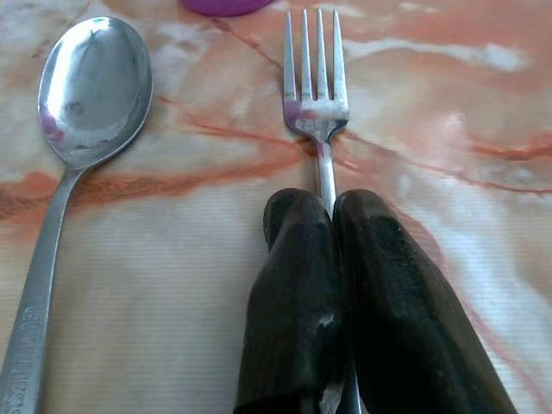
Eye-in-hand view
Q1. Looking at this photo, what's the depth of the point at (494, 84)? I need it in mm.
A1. Maybe 136 mm.

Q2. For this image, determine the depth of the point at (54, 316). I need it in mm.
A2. The camera is 95 mm from the point at (54, 316).

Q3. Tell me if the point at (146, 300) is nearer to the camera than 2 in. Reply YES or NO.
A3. NO.

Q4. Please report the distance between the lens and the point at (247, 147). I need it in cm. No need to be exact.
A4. Looks like 12 cm.

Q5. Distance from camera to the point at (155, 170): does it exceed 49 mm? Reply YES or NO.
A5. YES.

